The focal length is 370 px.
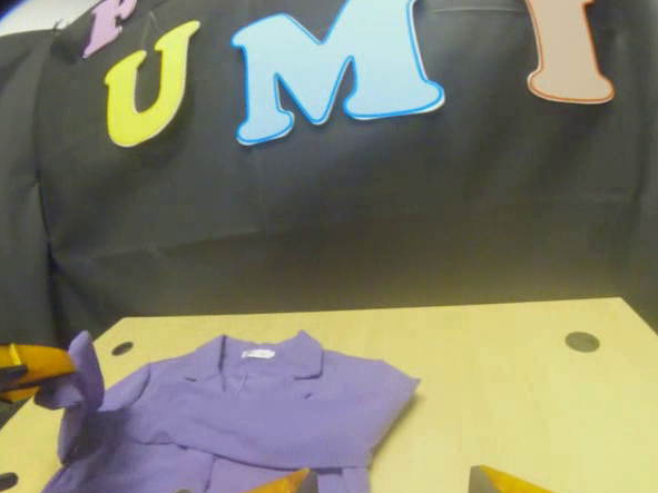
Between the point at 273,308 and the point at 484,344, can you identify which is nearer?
the point at 484,344

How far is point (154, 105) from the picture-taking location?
0.640m

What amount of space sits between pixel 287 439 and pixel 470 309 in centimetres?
37.3

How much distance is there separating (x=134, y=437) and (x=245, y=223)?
0.436 meters

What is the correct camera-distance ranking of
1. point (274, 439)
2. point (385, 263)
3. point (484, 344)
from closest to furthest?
point (274, 439)
point (484, 344)
point (385, 263)

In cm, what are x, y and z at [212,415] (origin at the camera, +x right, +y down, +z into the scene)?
(-14.4, 21.0, 35.4)

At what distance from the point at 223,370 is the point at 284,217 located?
0.975 ft

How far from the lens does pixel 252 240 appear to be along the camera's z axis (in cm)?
64.4

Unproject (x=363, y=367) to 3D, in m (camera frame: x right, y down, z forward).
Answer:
(0.041, 0.172, 0.423)

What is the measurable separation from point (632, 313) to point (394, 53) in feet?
1.953

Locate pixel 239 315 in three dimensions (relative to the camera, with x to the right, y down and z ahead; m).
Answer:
(-0.181, 0.148, 0.687)

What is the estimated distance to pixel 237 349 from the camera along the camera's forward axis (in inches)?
21.11

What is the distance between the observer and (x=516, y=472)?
0.221 meters

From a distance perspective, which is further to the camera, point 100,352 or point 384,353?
point 100,352

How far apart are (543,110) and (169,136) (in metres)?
0.669

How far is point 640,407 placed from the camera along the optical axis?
23.5 cm

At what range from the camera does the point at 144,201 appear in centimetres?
70.7

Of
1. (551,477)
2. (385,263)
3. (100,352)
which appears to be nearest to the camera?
(551,477)

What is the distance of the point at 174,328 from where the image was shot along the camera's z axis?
68.7cm

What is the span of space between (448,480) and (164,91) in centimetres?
85.2

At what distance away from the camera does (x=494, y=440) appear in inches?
10.52

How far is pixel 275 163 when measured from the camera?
0.588 m

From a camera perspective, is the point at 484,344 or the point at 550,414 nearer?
the point at 550,414
